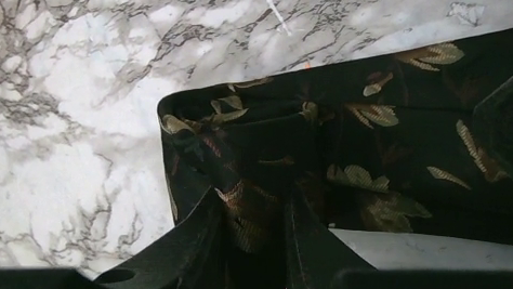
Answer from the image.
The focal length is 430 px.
**Determine the axial distance between the fingertips and the fabric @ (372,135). Measure in mm. Tell me briefly.**
25 millimetres along the approach axis.

**Should the hand be moved left or right to match up with the fabric? Tell me briefly.**
Right!

